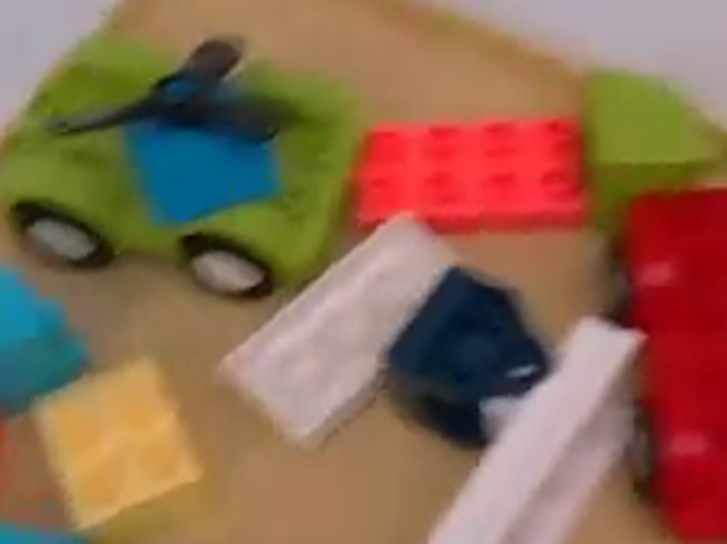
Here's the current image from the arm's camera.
Query: If a line-scan sensor read this frame column by column starting from the left edge, which would it capture first, the small light yellow block at column 117, row 445 or the green wheeled car?
Options: the green wheeled car | the small light yellow block
Result: the small light yellow block
Query: Which way could the green wheeled car slide in the image and risk hitting the small light yellow block at column 117, row 445, left or right?
Options: left | right
Result: left
Query: If a loop walks image rows from top to bottom, which of the green wheeled car or the small light yellow block at column 117, row 445 does it hit last?
Options: the green wheeled car | the small light yellow block
Result: the small light yellow block
